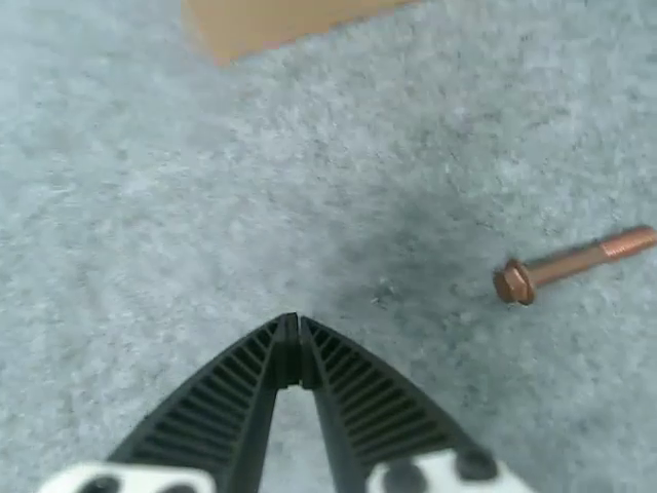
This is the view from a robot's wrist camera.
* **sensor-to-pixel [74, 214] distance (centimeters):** 24
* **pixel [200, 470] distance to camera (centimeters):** 8
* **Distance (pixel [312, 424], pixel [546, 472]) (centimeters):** 10
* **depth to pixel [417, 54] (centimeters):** 25
